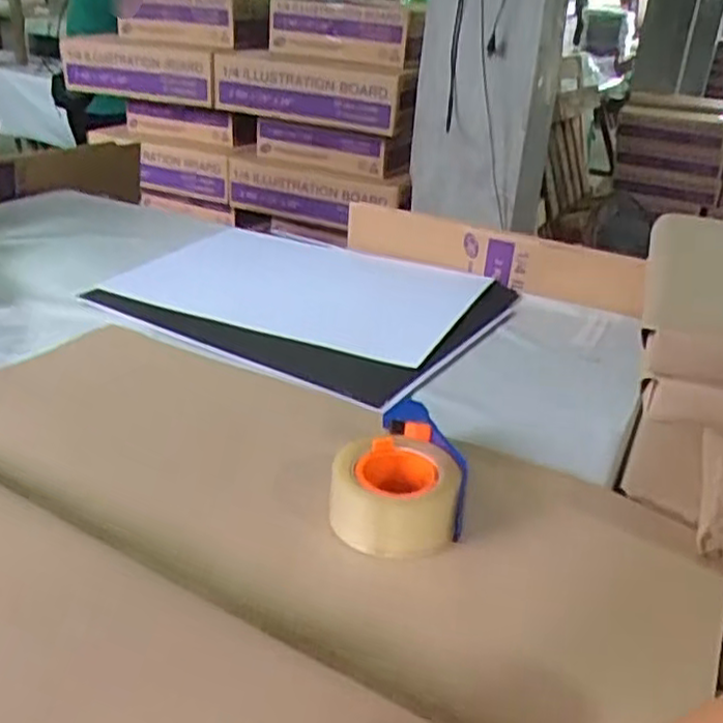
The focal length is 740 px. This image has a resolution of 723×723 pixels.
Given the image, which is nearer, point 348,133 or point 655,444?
point 655,444

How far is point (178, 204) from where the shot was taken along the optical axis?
2137mm

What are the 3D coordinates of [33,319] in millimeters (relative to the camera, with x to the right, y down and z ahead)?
(-417, -53, 947)

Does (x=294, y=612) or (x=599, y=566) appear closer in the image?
(x=294, y=612)

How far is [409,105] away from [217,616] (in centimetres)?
141.3

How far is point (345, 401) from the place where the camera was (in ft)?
2.680

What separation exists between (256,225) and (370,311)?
839 mm

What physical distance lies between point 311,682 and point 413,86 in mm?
1460

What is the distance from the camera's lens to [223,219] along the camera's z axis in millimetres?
2173

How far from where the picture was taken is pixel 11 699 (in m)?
0.417

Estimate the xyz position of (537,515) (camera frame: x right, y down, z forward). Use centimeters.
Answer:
(15.5, 13.6, 65.7)

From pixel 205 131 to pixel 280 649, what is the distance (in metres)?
1.754

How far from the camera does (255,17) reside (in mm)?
2021

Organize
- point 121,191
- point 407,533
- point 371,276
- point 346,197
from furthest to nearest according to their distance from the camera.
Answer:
point 346,197 > point 121,191 > point 371,276 > point 407,533

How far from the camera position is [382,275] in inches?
49.62

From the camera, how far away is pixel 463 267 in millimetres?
1190

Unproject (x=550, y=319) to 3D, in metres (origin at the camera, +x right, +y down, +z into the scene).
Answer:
(0.275, -0.061, 1.083)

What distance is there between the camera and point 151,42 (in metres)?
1.824

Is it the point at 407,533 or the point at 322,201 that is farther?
the point at 322,201

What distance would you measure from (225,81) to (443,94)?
552mm

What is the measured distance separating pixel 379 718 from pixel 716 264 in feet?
2.344

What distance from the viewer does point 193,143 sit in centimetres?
204.6

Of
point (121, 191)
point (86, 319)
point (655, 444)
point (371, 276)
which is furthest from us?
point (121, 191)
